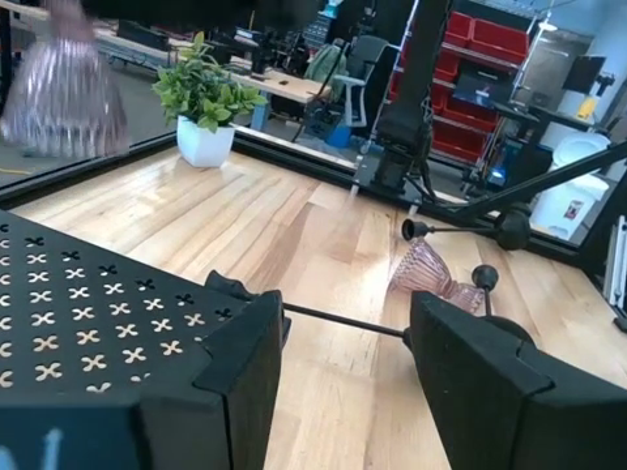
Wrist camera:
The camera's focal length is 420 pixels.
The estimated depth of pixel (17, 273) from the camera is 14.6 cm.
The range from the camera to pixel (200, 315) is 15.4 cm.
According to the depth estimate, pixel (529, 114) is 385.7 cm from the camera.
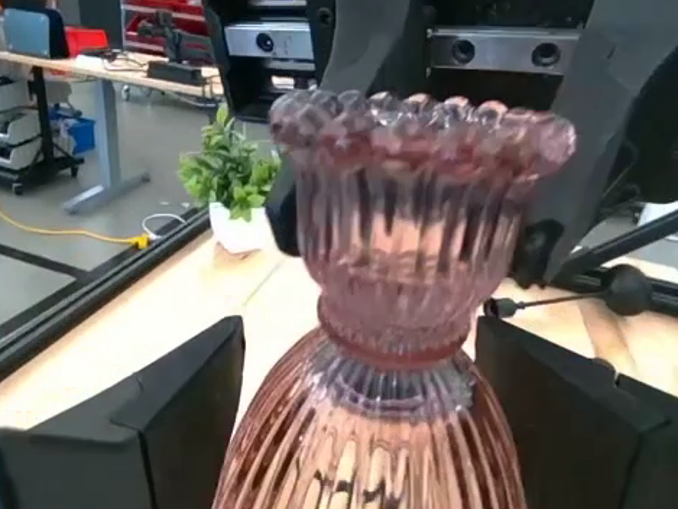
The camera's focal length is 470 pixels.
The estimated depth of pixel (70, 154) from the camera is 290.3 cm.
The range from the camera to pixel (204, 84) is 207.9 cm.
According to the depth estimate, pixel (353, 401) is 8.3 cm from the camera.
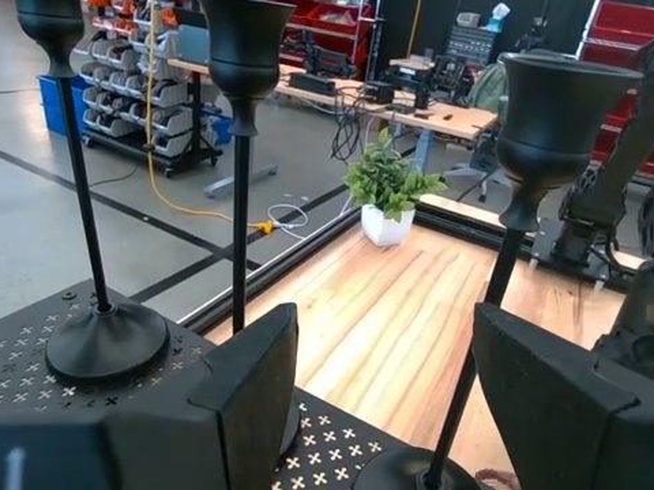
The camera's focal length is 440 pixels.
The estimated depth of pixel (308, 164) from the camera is 365.2 cm.
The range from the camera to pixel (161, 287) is 198.0 cm.
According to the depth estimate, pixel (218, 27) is 14.3 cm from the camera.
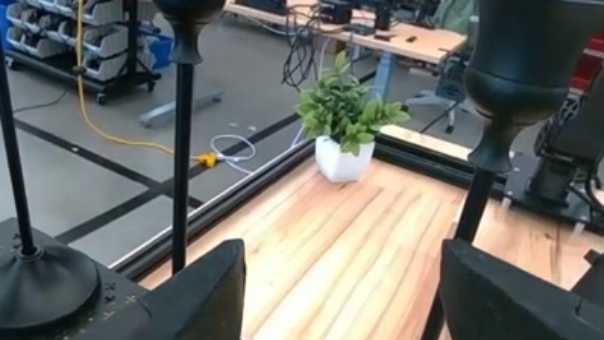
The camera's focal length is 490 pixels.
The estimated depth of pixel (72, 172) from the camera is 226.3 cm.
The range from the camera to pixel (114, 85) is 303.1 cm.
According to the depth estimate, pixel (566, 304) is 7.2 cm from the camera.
